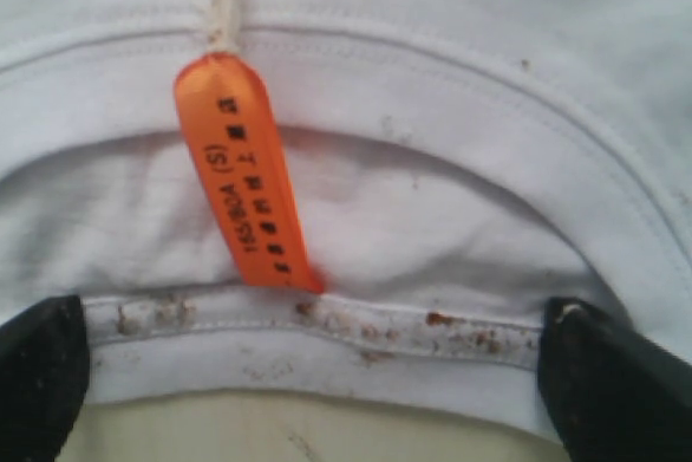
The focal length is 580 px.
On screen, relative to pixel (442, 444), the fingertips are higher.
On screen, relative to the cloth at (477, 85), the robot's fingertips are lower.
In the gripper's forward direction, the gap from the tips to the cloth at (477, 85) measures 0.006 m.
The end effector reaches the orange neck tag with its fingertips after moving 0.015 m to the left, 0.045 m up and 0.007 m back.
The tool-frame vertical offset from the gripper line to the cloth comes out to 0.051 m up.
